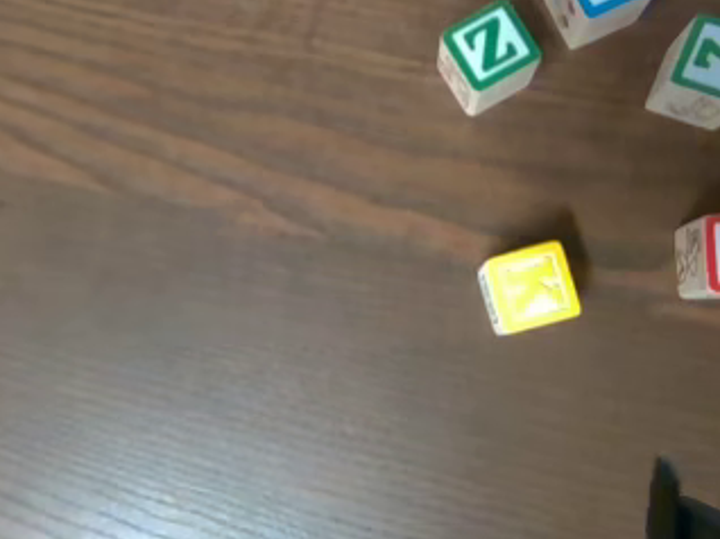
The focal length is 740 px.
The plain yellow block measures 0.035 meters across.
